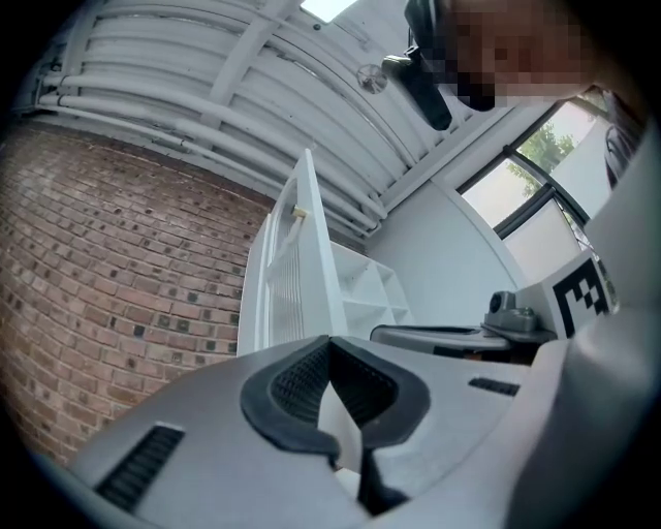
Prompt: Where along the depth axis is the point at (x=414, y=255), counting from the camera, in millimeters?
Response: 1447 millimeters

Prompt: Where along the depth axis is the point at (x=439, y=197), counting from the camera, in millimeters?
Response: 1365 millimeters

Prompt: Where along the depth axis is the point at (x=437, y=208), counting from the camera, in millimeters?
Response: 1363 millimeters

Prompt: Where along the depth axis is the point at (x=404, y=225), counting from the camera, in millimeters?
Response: 1626 millimeters

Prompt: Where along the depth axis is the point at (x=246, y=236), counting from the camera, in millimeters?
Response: 864 millimeters

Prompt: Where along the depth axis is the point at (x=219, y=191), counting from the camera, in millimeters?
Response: 882 millimeters

